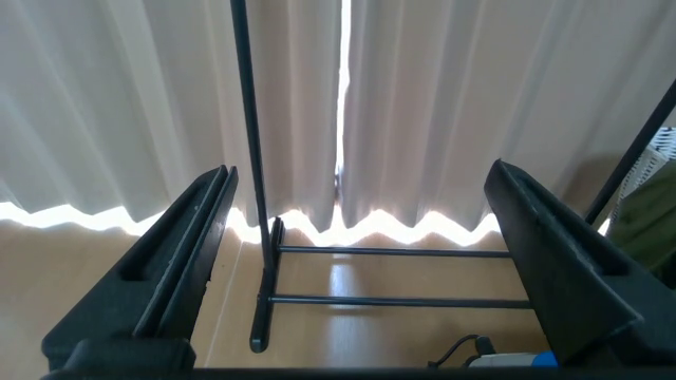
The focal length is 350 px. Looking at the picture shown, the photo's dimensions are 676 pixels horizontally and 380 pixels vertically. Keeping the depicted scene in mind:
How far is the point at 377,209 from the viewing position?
1059mm

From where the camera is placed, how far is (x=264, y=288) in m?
0.891

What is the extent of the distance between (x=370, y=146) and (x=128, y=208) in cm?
74.3

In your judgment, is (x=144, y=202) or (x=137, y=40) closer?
(x=137, y=40)

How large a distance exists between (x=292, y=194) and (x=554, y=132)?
72.1cm

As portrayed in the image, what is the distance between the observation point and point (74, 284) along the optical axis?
0.931 metres

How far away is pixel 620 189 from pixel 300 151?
2.400 feet

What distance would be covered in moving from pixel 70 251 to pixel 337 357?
83.1cm

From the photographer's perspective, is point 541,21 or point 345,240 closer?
point 541,21

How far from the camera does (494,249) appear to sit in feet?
3.393

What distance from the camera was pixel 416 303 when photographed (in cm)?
89.4

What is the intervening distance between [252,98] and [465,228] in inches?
29.68

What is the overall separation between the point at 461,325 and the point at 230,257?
0.647 metres

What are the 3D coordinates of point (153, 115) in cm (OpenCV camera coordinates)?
(-44.6, -18.2, 86.3)

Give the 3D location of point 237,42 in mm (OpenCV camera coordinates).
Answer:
(-152, -231, 550)

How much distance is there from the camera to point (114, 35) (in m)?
0.747

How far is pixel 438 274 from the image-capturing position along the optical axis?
38.11 inches

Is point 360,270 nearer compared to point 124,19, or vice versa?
point 124,19

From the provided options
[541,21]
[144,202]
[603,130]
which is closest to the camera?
[541,21]

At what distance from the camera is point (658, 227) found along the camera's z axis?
57.6 centimetres

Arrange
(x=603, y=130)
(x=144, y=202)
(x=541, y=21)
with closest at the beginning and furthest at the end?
(x=541, y=21)
(x=603, y=130)
(x=144, y=202)

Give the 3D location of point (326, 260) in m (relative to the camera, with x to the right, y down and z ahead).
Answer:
(-0.019, 0.206, 1.003)

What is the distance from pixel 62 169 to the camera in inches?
37.90
